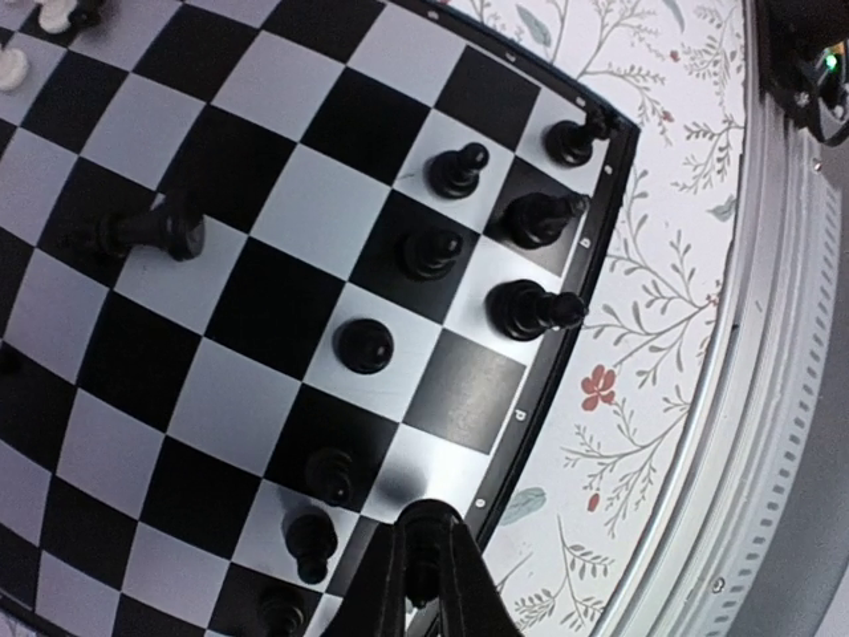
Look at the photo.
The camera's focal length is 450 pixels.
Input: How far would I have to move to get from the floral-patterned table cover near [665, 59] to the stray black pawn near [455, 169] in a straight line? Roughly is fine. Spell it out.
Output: sixteen centimetres
